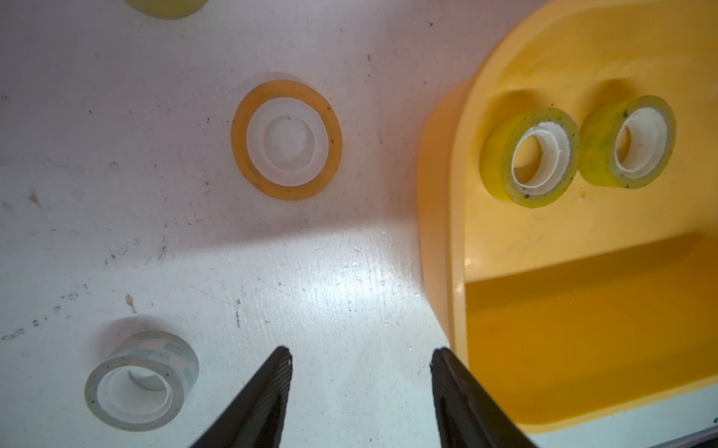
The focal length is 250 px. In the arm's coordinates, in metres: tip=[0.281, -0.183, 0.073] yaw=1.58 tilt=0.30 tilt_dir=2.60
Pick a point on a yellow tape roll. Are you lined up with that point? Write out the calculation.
Yellow tape roll: at (644, 115)
Where the gripper would land: (343, 285)
Gap right in the image ~ 0.170 m
Gap up in the image ~ 0.092 m
Image right, in the arm's axes = (cos(yaw), sin(yaw)) = (cos(1.58), sin(1.58)) = (-0.009, 1.000)
Image up, in the arm's axes = (-sin(yaw), cos(yaw)) = (-1.000, -0.009)
Move = gap right * image right + gap up * image up = 0.170 * (-0.009, 1.000) + 0.092 * (-1.000, -0.009) = (-0.094, 0.169) m
New position = tip + move = (0.281, -0.183) + (-0.094, 0.169) = (0.187, -0.014) m
Length of the move = sqrt((-0.094)**2 + 0.169**2) = 0.193 m
Lined up (within 0.02 m)? 0.193 >= 0.02, so no
